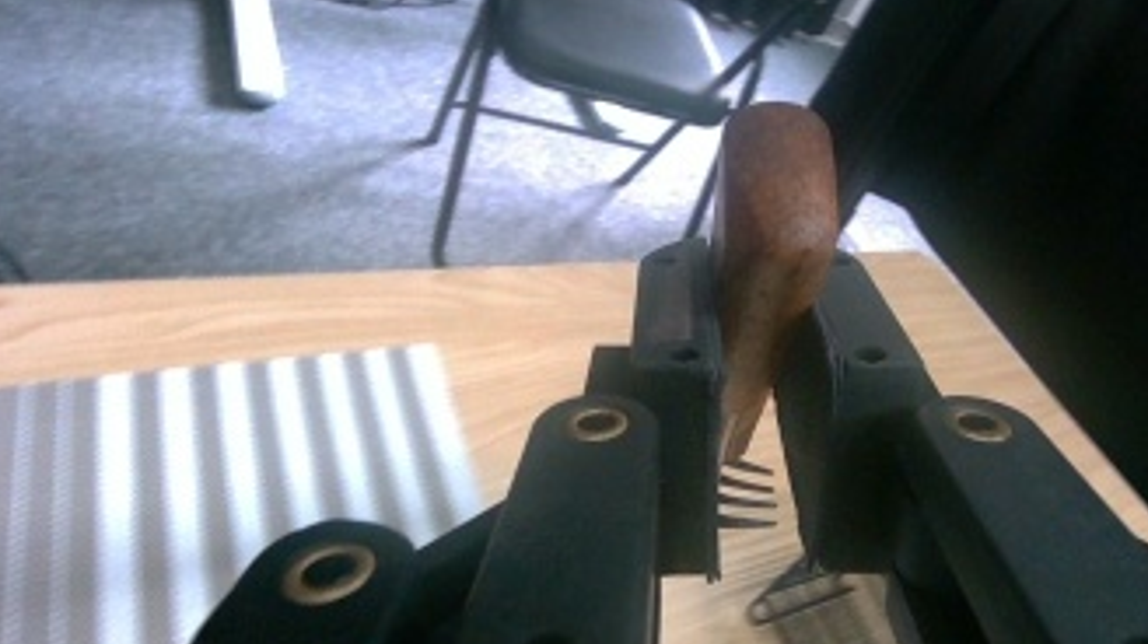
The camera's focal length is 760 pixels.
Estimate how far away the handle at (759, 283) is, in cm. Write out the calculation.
True size ≈ 1.2 cm
Edge pixels: (719, 283), (824, 283)
Apparent size = 824 − 719 = 105 px
Distance from the camera = focal length × true size ÷ apparent size = 760 × 1.2 ÷ 105 = 8.7 cm
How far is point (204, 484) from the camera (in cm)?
32.2
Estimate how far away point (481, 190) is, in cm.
146.9
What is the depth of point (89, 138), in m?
1.194
